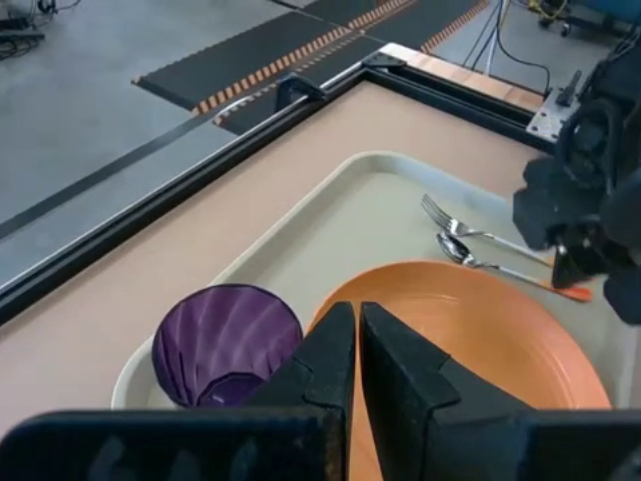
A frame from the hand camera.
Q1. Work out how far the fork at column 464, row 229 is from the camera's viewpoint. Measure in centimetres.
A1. 56.1 cm, roughly.

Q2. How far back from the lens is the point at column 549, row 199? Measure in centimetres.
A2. It's roughly 36.3 cm from the lens.

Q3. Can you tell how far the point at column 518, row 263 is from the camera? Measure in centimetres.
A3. Close to 53.6 cm.

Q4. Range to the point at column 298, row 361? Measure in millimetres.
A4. Roughly 72 mm from the viewpoint.

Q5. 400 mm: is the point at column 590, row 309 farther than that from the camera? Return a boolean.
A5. True

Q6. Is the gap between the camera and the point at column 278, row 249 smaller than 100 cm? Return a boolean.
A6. True

